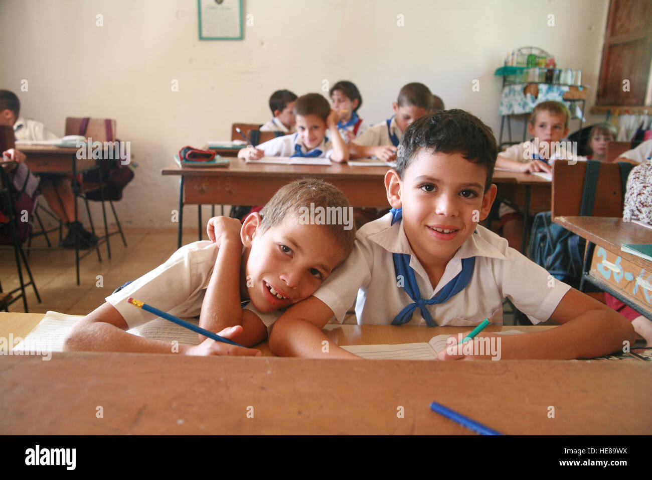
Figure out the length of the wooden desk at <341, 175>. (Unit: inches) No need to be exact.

53 inches

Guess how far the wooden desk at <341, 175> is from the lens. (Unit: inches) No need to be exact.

83 inches

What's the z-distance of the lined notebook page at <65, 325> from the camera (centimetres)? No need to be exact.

104 centimetres

